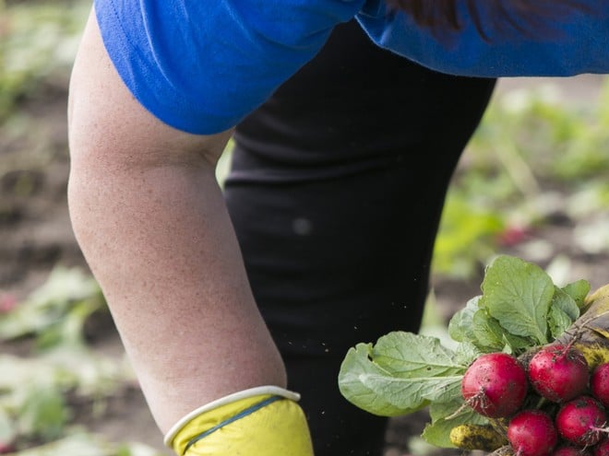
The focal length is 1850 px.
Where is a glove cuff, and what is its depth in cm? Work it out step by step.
Pixel: (220, 420)
Edge pixels: (162, 441), (293, 391)
Size in pixels = √((293 − 162)² + (441 − 391)²) = 140 px
Actual size ≈ 9.4 cm
Distance from the camera = focal length × actual size ÷ size in pixels = 1850 × 9.4 ÷ 140 = 124.2 cm
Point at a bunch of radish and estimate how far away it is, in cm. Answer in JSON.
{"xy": [578, 426], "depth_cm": 116.8}
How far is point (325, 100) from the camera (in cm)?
142.3
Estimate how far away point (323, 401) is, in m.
1.484
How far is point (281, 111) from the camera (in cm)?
144.5
